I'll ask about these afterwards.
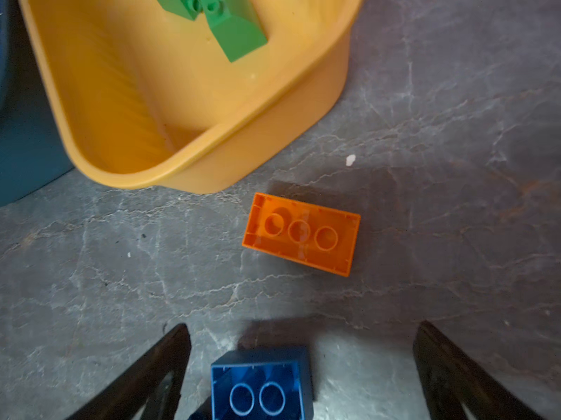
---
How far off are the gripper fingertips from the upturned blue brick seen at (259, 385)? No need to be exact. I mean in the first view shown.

5 centimeters

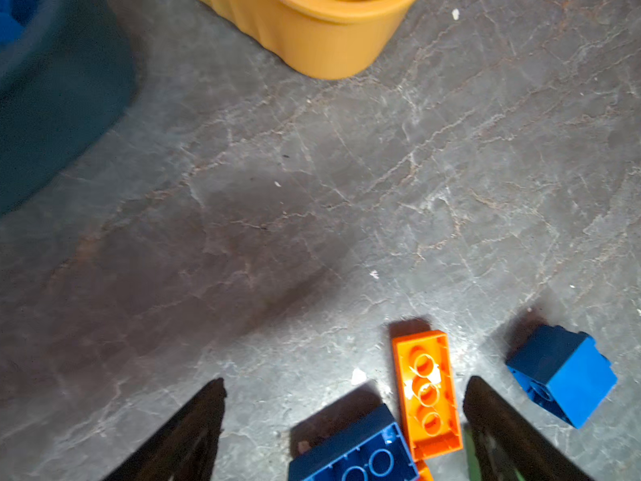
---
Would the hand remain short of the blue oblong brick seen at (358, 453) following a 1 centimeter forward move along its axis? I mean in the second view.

yep

